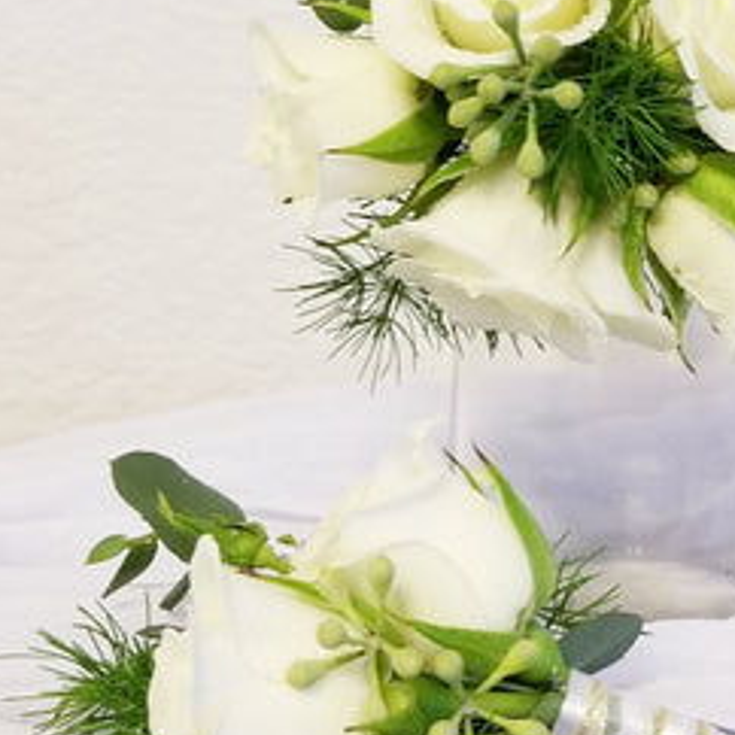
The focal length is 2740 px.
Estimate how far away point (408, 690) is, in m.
0.322
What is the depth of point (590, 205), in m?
0.357
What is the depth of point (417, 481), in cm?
33.5
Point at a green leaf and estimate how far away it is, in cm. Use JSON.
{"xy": [526, 536], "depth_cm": 34.0}
